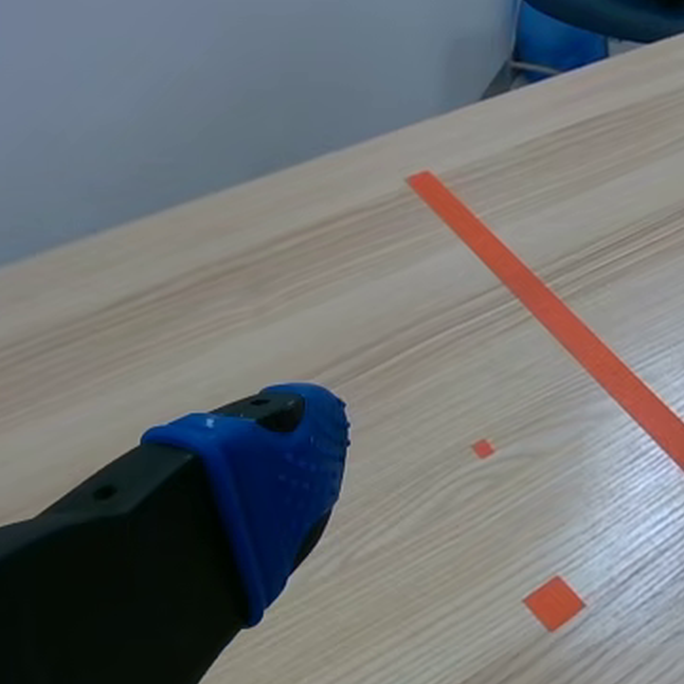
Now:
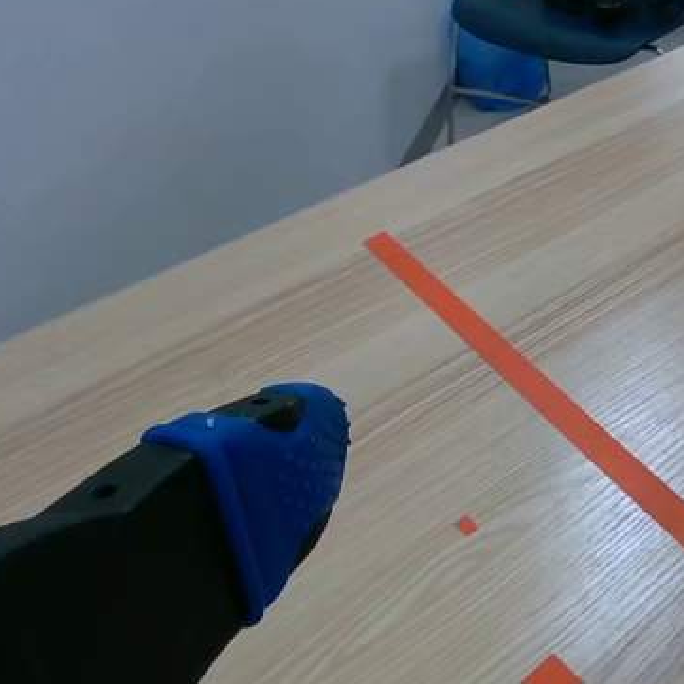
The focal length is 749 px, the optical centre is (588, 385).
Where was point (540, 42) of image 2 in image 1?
[602, 18]
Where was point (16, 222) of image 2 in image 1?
[81, 156]
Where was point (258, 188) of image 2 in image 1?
[314, 145]
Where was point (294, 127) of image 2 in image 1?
[353, 88]
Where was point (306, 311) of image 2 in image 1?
[345, 239]
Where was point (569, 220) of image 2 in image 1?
[612, 171]
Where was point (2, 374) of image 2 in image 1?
[53, 277]
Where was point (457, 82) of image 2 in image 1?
[516, 57]
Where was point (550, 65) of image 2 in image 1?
[610, 43]
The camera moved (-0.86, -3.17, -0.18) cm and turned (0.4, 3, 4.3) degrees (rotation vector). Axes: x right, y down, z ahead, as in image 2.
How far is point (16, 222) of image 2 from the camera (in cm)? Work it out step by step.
Match in image 1: (81, 156)
Lens distortion: too large to triangulate
Estimated depth ≈ 84.0 cm
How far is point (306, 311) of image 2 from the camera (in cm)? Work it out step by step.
Match in image 1: (345, 239)
Lens distortion: small
With the camera's turn undone = (345, 239) rotated by (-0.4, -3, -4.3) degrees = (291, 262)
Shift in y = 262 − 311 = -49 px
Pixels from centre = 262 − 385 = -123 px
Depth = (focal length × move down − pixels from centre × move ahead) ÷ shift = (749 × (-3.17) − (-123) × (-0.18)) ÷ (-49) = (-2374.33 − 22.14) ÷ (-49) = -2396.47 ÷ (-49) = 48.9 cm
